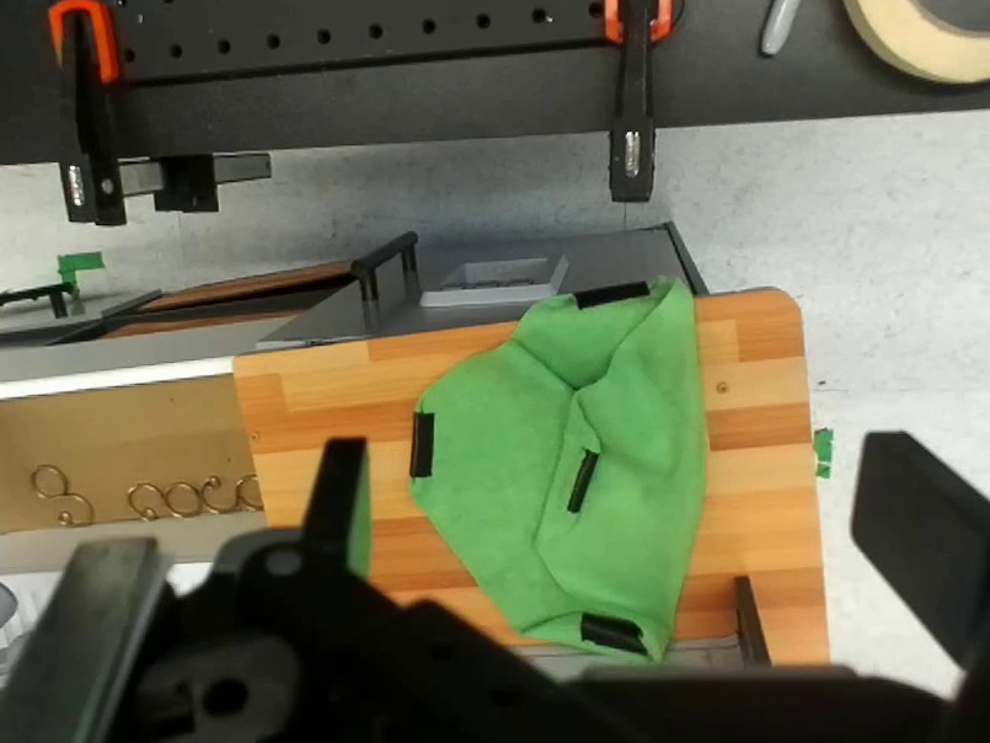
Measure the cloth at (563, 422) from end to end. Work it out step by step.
Actual size ≈ 24.1 cm
Edge pixels: (540, 638), (577, 303)
Apparent size = sqrt((577 - 540)^2 + (638 - 303)^2) = 337 px
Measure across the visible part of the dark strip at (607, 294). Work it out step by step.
Actual size ≈ 4.9 cm
Edge pixels: (575, 301), (649, 286)
Apparent size = sqrt((649 - 575)^2 + (301 - 286)^2) = 76 px
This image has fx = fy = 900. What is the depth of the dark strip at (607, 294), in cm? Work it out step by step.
Distance = focal length * actual size / apparent size = 900 * 4.9 / 76 = 58.0 cm
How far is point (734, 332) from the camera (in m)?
0.588
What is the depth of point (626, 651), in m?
0.616
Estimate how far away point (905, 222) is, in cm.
112.1
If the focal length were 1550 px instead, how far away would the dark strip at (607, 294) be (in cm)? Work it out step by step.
Distance = focal length * actual size / apparent size = 1550 * 4.9 / 76 = 99.9 cm
